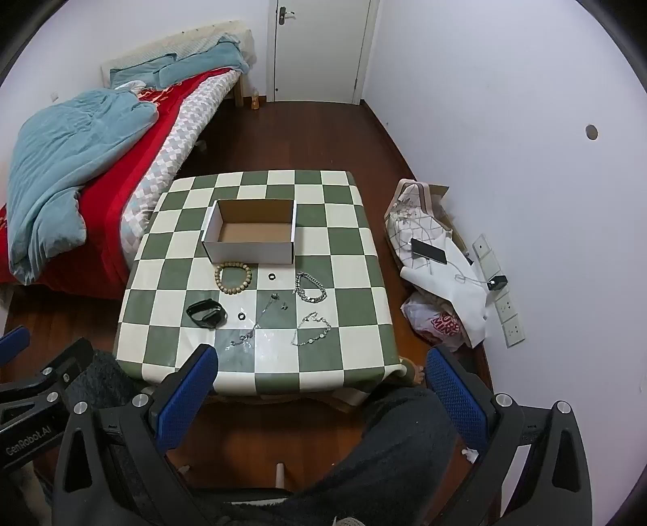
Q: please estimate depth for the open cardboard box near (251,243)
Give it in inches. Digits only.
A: 17.6
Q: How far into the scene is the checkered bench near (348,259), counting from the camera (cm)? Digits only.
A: 53.0
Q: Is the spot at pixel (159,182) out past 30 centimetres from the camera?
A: Yes.
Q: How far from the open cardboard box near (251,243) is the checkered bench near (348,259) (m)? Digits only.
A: 0.206
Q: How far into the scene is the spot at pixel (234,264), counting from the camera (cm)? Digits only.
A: 49.1
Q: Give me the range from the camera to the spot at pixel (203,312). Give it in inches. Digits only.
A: 17.0
